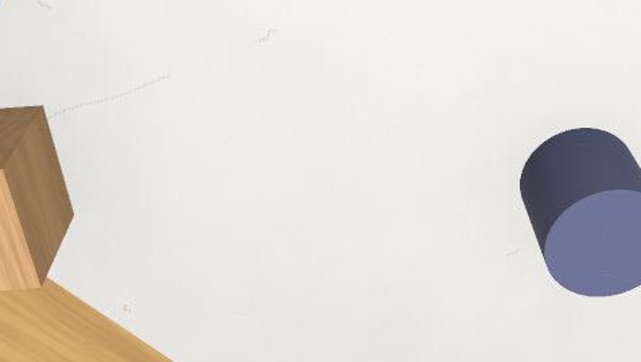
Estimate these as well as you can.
The spot at (177, 50) sits 23.0 cm from the camera.
The distance between the lens and the spot at (362, 7) is 22.4 cm.
The range from the camera to the cylinder seen at (594, 213) is 21.5 cm.
The distance between the camera and the spot at (485, 187) comes out to 25.0 cm.
